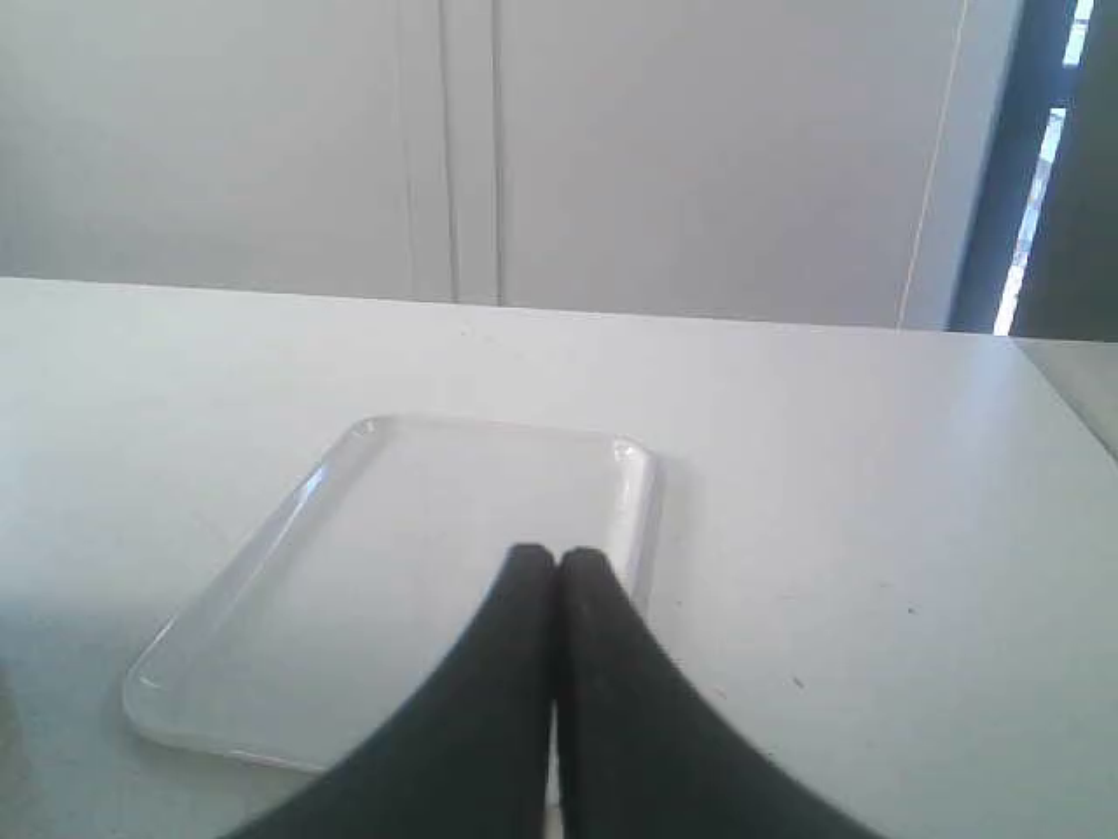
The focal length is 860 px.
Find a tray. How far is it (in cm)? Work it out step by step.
Position in the image: (404, 579)
Endpoints: (125, 710), (632, 444)
Span in the image = sqrt((632 - 125)**2 + (710 - 444)**2) = 573 px
Actual span ~ 29.9 cm
Depth = focal length * actual span / span in the image = 860 * 29.9 / 573 = 44.9 cm
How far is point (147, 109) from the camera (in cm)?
87.5
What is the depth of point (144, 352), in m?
0.681
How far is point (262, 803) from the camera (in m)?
0.314
